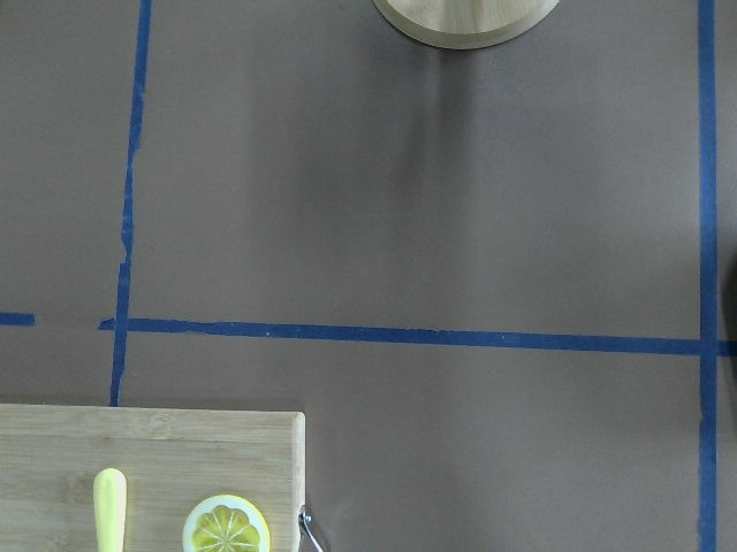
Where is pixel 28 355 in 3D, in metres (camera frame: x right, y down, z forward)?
(-0.260, 0.062, 0.404)

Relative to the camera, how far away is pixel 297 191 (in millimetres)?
383

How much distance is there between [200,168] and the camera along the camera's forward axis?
395 mm

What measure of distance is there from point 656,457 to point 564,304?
0.111m

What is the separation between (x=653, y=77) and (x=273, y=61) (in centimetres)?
26.4

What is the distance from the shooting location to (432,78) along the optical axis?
0.375 m

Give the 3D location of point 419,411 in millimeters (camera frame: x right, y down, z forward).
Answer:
(34, 93, 360)

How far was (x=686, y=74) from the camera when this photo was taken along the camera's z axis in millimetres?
350

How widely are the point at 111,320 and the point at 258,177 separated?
0.153 metres

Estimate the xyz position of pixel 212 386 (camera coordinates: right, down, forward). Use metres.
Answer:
(-0.113, 0.081, 0.382)

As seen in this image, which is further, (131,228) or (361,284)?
(131,228)

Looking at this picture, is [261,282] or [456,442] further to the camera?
[261,282]

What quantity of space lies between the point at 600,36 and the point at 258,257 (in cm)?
28.1

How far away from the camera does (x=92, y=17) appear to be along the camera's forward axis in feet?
1.368

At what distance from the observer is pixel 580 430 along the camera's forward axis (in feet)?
1.131

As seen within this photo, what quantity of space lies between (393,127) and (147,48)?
20.2cm

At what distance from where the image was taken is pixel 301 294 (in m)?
0.377

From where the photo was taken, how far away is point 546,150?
0.360m

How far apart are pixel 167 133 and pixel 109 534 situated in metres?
0.286

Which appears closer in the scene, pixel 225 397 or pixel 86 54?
pixel 225 397

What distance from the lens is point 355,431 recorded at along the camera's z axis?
1.199ft
